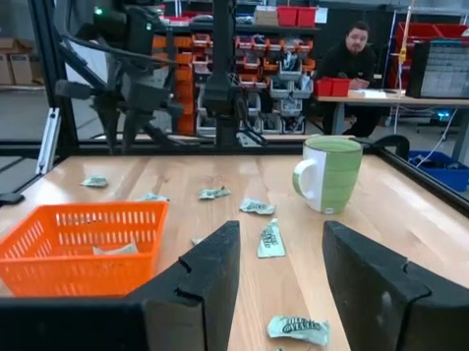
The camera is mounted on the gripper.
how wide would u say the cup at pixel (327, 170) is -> 9.0cm
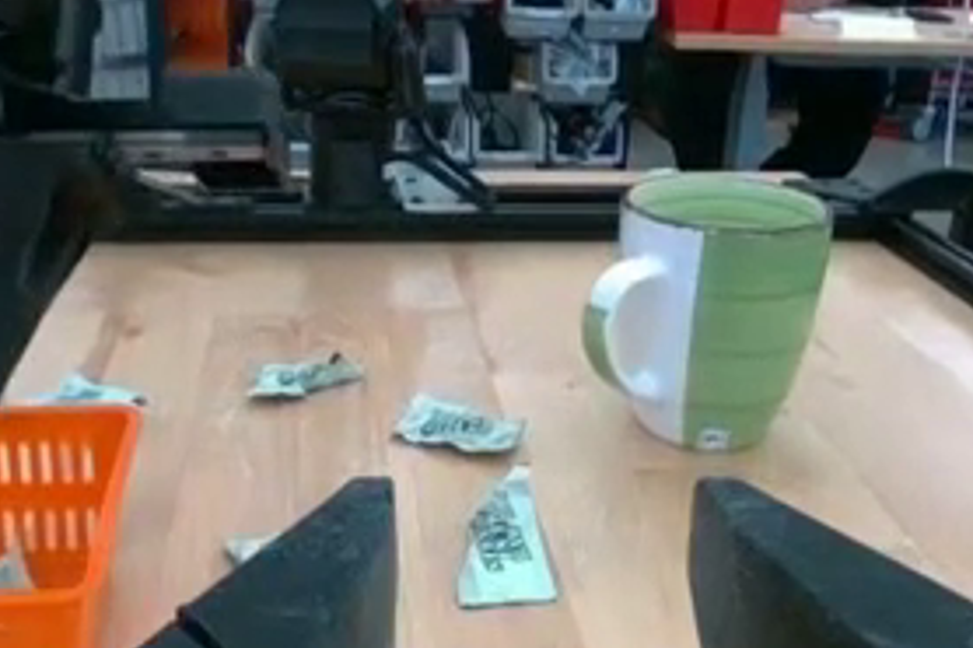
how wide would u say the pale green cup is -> 9.1cm
